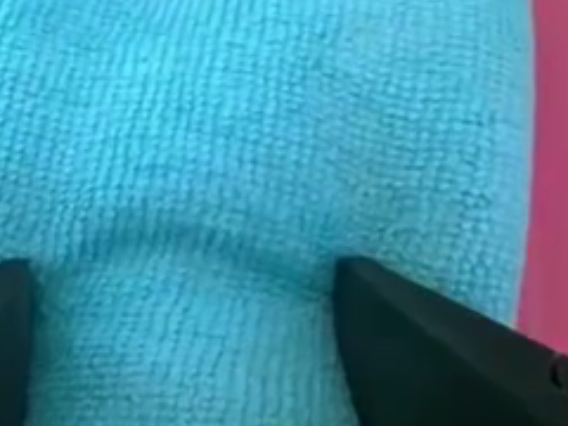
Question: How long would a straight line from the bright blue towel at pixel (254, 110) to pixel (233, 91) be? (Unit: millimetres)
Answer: 5 mm

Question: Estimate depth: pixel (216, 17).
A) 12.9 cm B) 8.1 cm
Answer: A) 12.9 cm

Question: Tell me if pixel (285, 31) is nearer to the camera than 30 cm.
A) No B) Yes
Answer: B) Yes

